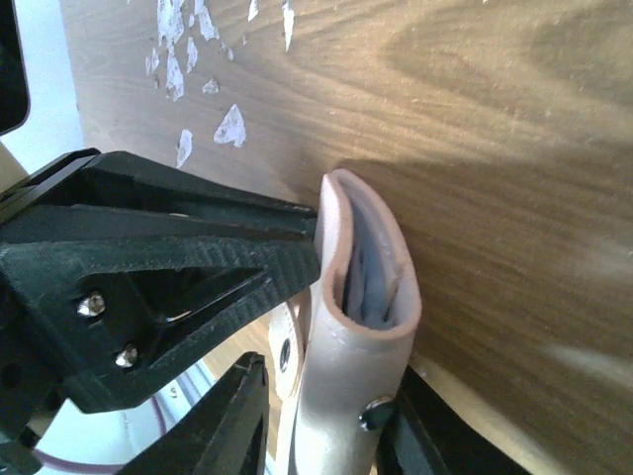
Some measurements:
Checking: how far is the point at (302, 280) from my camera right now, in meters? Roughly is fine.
Approx. 0.11 m.
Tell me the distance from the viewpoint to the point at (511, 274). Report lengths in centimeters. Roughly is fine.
Approx. 8 cm.
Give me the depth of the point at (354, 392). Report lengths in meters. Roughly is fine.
Approx. 0.07 m.
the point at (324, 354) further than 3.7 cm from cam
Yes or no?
Yes.
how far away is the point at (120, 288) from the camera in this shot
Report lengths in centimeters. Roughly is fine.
Approx. 11 cm.
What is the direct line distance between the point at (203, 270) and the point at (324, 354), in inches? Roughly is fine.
Approx. 3 in.
